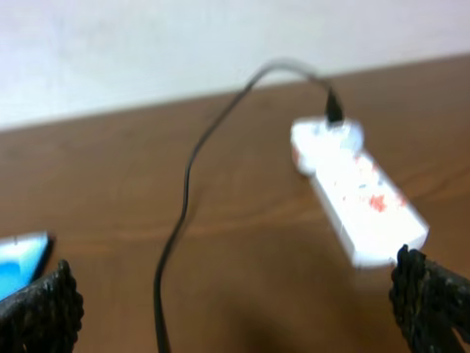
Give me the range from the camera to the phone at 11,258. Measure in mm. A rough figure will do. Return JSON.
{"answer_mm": 313}
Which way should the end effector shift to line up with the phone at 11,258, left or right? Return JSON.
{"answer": "left"}
